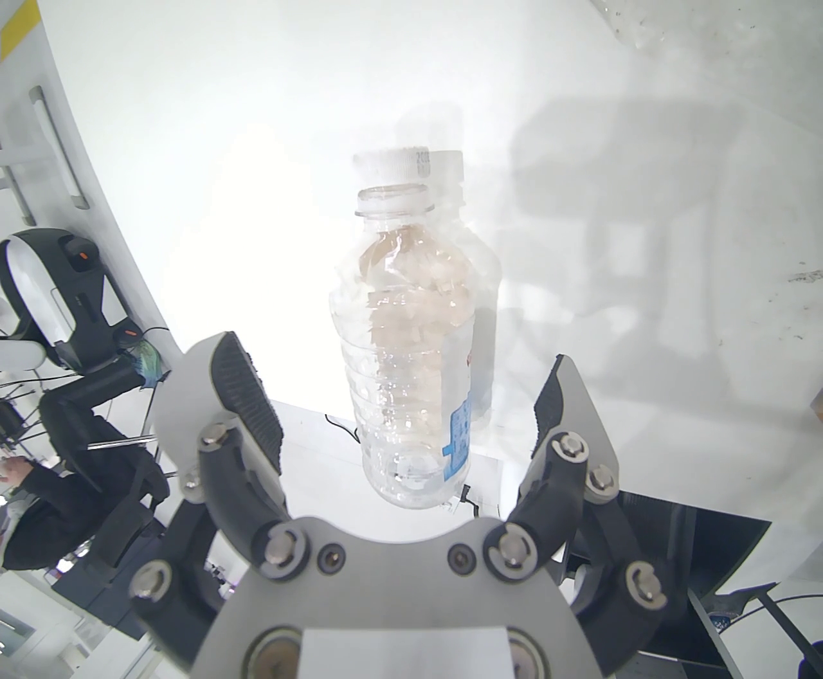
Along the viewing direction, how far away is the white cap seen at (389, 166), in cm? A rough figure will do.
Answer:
14 cm, roughly.
